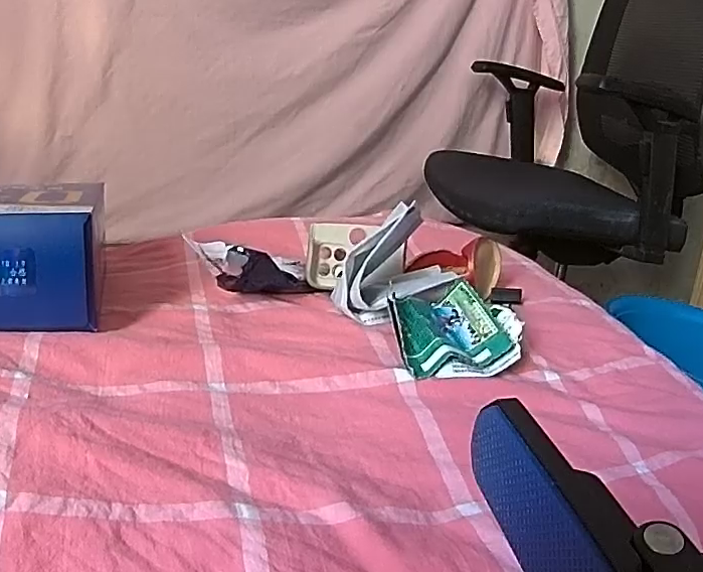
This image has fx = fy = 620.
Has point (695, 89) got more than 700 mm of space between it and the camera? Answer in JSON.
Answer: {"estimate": true}
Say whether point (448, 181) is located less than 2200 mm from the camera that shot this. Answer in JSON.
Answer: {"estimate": true}
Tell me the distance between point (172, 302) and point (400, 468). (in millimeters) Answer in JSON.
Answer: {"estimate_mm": 209}
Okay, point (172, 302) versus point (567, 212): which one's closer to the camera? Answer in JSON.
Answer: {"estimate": "point (172, 302)"}
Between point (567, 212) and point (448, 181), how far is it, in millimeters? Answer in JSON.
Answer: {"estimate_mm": 267}
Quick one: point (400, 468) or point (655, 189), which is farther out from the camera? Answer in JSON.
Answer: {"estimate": "point (655, 189)"}
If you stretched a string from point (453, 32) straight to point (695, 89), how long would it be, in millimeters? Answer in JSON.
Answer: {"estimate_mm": 658}
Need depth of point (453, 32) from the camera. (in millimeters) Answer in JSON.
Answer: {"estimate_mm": 1410}
